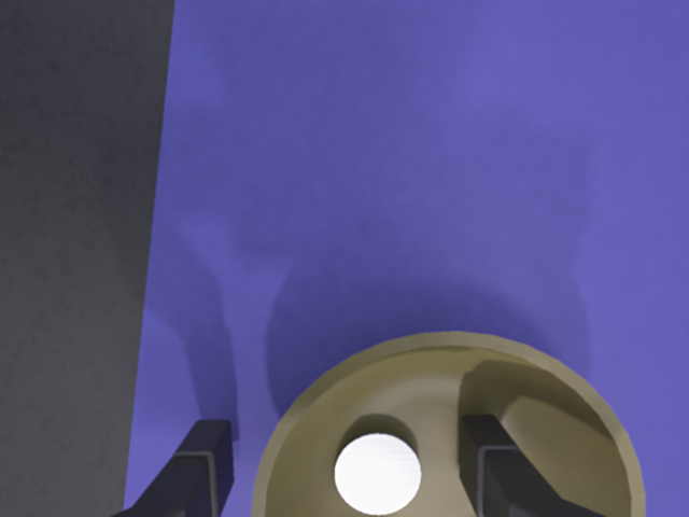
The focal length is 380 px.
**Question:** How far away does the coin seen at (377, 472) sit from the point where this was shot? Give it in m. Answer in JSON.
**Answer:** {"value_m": 0.104}

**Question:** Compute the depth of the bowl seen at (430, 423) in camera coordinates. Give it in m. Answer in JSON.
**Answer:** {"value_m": 0.107}

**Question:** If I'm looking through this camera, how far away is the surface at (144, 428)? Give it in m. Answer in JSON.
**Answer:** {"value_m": 0.113}

